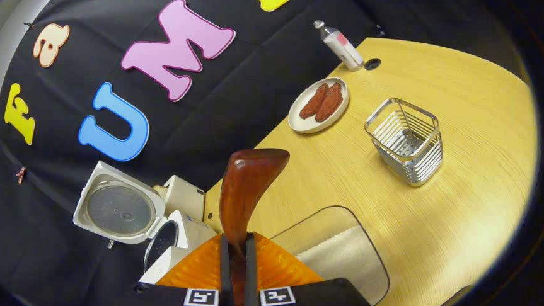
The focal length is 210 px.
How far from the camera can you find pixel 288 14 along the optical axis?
0.577m

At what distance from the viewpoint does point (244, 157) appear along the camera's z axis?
9.7cm

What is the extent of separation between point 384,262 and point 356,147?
251 mm

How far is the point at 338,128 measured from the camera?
1.487ft

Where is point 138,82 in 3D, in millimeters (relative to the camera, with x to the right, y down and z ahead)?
(-471, -291, 576)

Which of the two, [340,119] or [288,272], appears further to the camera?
[340,119]

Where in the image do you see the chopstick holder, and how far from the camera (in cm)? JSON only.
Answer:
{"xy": [406, 142], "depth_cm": 26.3}

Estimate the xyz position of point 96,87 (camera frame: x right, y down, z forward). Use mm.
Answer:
(-663, -289, 522)

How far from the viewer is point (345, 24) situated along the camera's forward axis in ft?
2.072

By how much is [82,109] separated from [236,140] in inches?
27.05

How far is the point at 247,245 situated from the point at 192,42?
712 millimetres

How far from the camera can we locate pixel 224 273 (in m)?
0.082

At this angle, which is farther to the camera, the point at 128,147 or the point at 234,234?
the point at 128,147

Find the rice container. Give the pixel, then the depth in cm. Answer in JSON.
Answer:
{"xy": [123, 208], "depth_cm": 40.3}

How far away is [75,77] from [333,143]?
3.171 ft

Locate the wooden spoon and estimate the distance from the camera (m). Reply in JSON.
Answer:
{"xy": [245, 191], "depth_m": 0.101}

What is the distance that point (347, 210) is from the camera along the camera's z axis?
30.8 cm

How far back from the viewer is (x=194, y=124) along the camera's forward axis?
0.711 metres

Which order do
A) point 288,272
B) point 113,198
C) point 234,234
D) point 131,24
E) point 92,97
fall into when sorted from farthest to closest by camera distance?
point 92,97 > point 131,24 > point 113,198 > point 234,234 > point 288,272

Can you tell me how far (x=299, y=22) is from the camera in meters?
0.602
